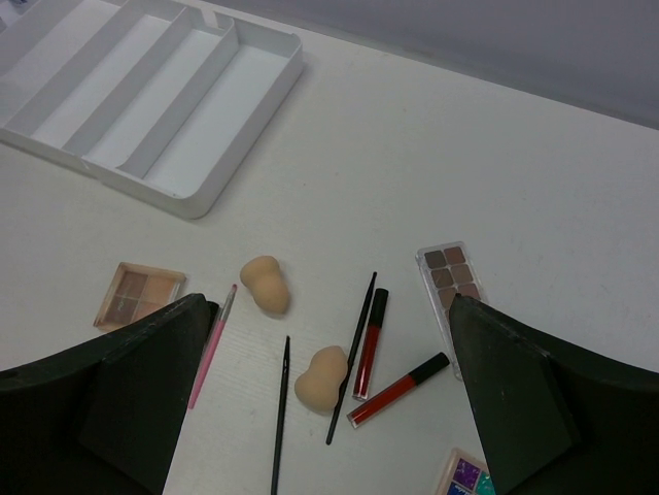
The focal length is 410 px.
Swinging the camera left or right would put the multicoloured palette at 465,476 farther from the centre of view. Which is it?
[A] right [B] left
[B]
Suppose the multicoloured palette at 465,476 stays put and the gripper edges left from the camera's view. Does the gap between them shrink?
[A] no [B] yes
[A]
